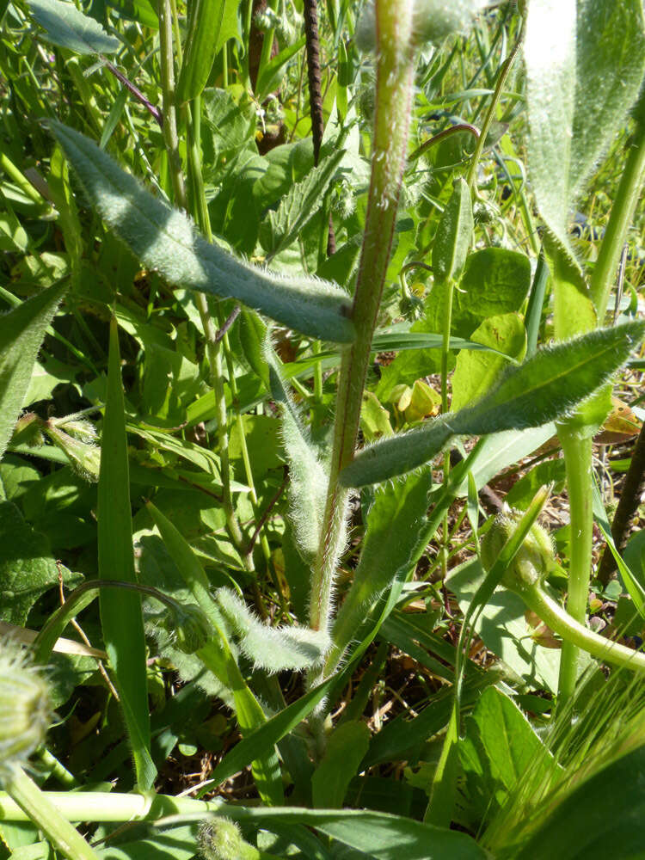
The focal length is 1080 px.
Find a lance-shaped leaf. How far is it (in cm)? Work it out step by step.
Position in the image: (195, 254)
Endpoints: (51, 125), (347, 341)
Span in pixels = √((347 - 51)² + (341 - 125)²) = 366 px
Physical span ≈ 6.3 cm
Distance = focal length · physical span / span in pixels = 1080 · 6.3 / 366 = 18.6 cm
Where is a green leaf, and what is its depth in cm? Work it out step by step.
Position in the image: (120, 569)
Endpoints: (110, 325), (141, 789)
Span in pixels = √((141 - 110)² + (789 - 325)²) = 465 px
Physical span ≈ 9.4 cm
Distance = focal length · physical span / span in pixels = 1080 · 9.4 / 465 = 21.8 cm
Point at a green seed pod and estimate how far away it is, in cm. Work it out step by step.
Position in the image: (525, 556)
Endpoints: (494, 520), (541, 580)
Span in pixels = √((541 - 494)² + (580 - 520)²) = 76 px
Physical span ≈ 1.6 cm
Distance = focal length · physical span / span in pixels = 1080 · 1.6 / 76 = 22.7 cm
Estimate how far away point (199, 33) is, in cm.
23.2
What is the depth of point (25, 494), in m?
0.277
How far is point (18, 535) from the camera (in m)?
0.243
